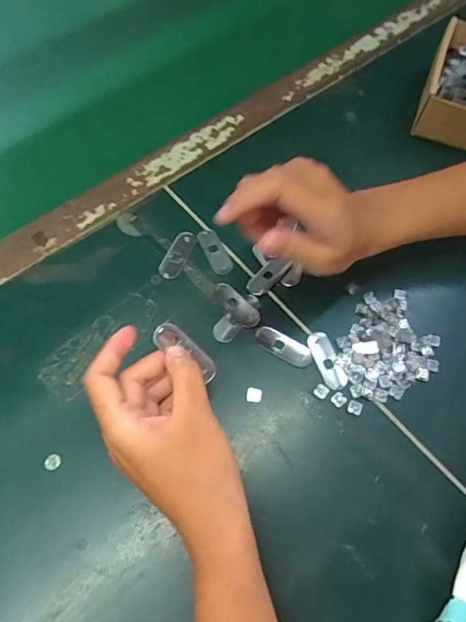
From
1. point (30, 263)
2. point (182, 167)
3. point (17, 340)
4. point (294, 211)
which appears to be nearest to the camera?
point (294, 211)

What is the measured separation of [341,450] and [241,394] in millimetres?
86

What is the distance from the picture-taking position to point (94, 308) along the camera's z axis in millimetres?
386

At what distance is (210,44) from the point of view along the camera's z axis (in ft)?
3.653

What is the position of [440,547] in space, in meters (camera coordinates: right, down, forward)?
(0.143, 0.164, 0.317)

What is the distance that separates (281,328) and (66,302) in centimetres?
18.2

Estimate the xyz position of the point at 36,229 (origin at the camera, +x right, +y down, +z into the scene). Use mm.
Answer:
(-180, -74, 419)

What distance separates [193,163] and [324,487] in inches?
12.73

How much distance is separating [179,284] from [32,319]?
4.87 inches

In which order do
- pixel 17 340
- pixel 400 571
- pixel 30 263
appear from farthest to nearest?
1. pixel 30 263
2. pixel 17 340
3. pixel 400 571

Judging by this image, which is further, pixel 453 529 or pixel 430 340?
pixel 430 340

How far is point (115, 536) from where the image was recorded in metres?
0.313

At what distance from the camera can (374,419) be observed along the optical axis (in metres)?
0.351

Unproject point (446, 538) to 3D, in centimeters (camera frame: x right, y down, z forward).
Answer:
(14.8, 15.8, 31.8)

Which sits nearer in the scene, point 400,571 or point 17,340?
point 400,571

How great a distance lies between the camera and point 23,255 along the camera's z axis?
0.410m

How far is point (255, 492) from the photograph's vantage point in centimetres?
33.3

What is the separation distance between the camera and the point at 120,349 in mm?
297

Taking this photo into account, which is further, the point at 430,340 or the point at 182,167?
the point at 182,167

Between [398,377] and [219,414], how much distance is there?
0.147 m

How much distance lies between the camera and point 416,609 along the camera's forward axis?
304 mm

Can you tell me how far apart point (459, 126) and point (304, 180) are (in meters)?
0.288

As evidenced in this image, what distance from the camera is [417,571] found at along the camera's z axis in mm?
312
